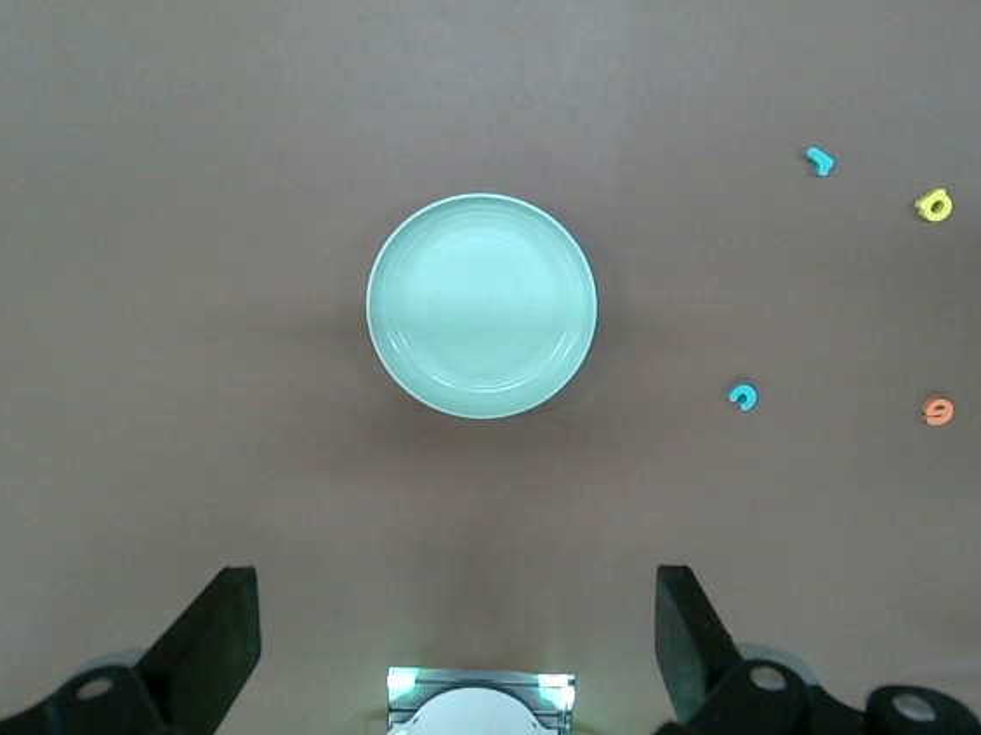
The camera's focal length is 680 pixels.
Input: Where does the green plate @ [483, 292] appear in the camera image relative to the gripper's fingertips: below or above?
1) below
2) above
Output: 2
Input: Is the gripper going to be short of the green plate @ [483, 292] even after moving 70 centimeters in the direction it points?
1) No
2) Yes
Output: 1
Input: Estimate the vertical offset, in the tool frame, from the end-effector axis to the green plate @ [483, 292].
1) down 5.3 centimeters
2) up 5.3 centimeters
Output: 2
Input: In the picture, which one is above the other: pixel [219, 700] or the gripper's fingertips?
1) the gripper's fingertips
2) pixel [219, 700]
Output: 1
